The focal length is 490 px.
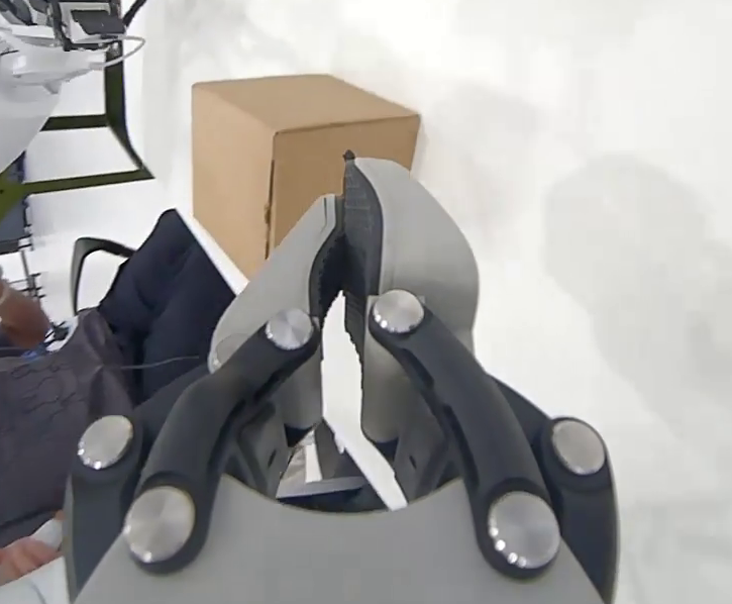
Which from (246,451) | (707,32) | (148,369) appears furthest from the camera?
(148,369)

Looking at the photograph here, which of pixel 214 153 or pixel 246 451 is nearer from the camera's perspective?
pixel 246 451

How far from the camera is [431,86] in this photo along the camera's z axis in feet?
0.682

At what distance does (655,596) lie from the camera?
0.686 feet

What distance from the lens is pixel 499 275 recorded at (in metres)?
0.216

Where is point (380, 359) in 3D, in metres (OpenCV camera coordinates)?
(0.002, 0.009, 0.084)

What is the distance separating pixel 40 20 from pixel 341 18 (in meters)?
0.199

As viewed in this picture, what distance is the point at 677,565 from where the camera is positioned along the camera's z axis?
196 millimetres

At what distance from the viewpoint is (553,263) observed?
192 millimetres

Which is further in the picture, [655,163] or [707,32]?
[655,163]

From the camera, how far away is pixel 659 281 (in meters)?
0.161

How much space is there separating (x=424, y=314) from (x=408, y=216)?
2.3 centimetres

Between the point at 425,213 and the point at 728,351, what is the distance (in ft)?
0.398

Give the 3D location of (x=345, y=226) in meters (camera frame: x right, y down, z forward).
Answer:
(-0.006, -0.018, 0.113)

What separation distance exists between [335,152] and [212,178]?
0.071m

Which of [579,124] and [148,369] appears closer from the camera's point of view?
[579,124]

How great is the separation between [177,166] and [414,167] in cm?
36.6

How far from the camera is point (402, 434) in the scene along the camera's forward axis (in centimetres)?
9.6

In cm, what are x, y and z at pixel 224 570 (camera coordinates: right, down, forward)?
(-1.6, 3.0, 6.1)

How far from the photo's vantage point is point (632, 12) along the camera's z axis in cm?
13.4

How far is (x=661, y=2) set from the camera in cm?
12.7

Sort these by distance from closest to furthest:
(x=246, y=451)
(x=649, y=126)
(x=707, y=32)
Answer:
(x=246, y=451)
(x=707, y=32)
(x=649, y=126)

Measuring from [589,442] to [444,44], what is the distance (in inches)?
6.97
